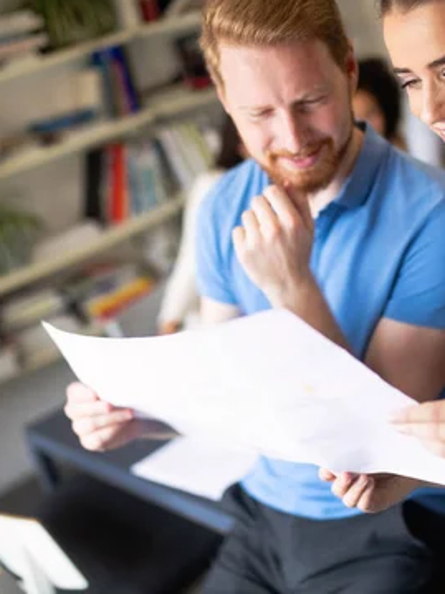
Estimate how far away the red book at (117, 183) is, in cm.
310.4
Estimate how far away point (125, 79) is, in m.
3.084
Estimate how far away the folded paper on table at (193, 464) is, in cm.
157.8
